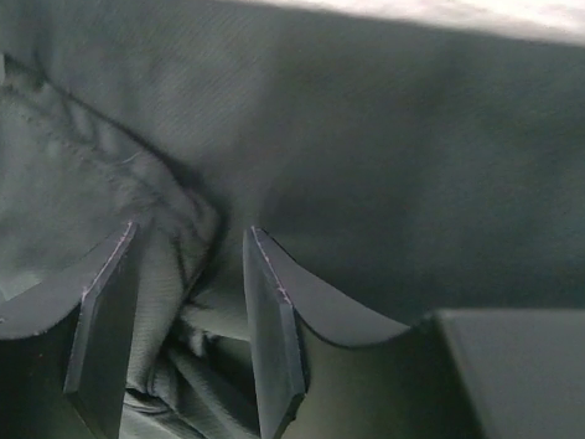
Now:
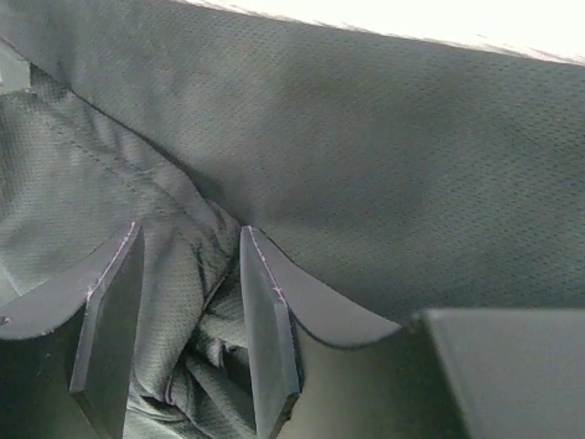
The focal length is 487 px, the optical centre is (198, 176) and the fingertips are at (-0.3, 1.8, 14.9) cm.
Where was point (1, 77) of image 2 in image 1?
out of view
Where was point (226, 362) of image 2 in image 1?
[208, 352]
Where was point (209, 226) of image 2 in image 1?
[187, 215]
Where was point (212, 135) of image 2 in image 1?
[190, 123]
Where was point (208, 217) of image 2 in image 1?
[186, 206]
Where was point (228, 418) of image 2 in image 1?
[211, 408]
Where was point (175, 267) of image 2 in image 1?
[154, 257]
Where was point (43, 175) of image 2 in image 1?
[21, 168]
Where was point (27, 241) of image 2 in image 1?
[6, 235]
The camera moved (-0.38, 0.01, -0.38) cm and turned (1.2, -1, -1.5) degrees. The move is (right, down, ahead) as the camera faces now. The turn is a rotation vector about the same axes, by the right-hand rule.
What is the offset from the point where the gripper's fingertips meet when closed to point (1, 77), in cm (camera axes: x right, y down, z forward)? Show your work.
Match in image 1: out of view, so can't triangulate
Depth: about 16.9 cm
Right of the camera = (x - centre x) * depth / focal length = (1 - 198) * 16.9 / 487 = -6.8 cm
Down from the camera = (y - centre y) * depth / focal length = (77 - 176) * 16.9 / 487 = -3.4 cm
Offset = (right, down, depth) - fingertips = (-6.8, -3.4, 16.9) - (-0.3, 1.8, 14.9) = (-6.5, -5.2, 2.0) cm
Between the fingers? no
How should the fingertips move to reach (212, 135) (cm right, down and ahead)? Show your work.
Match in image 1: (190, 123)
Lens distortion: small, but there's too little parallax to triangulate reliably
Depth: about 16.7 cm
Right of the camera = (x - centre x) * depth / focal length = (212 - 198) * 16.7 / 487 = 0.5 cm
Down from the camera = (y - centre y) * depth / focal length = (135 - 176) * 16.7 / 487 = -1.4 cm
Offset = (right, down, depth) - fingertips = (0.5, -1.4, 16.7) - (-0.3, 1.8, 14.9) = (0.8, -3.2, 1.8) cm
Between the fingers? no
